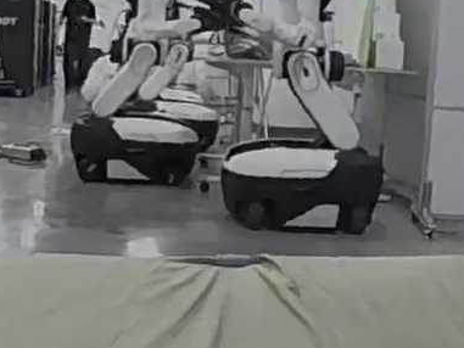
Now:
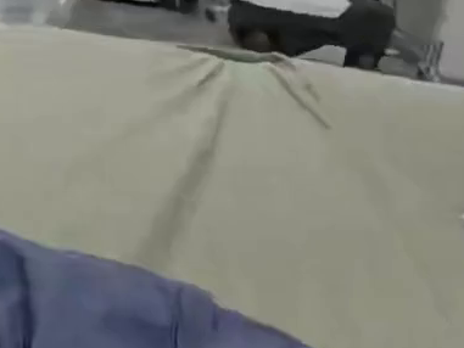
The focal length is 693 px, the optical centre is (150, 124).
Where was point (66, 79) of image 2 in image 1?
[77, 313]
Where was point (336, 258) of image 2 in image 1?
out of view
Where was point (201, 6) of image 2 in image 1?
[195, 178]
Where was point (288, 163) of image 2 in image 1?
out of view
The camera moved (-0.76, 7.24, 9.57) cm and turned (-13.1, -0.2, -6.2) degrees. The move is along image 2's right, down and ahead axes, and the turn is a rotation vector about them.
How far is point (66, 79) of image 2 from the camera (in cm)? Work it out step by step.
Same point in image 1: (77, 313)
Lens distortion: too large to triangulate
Estimated depth ≈ 70.9 cm
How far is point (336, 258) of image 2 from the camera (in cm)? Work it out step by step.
Same point in image 1: out of view, so can't triangulate
Estimated depth ≈ 43.1 cm
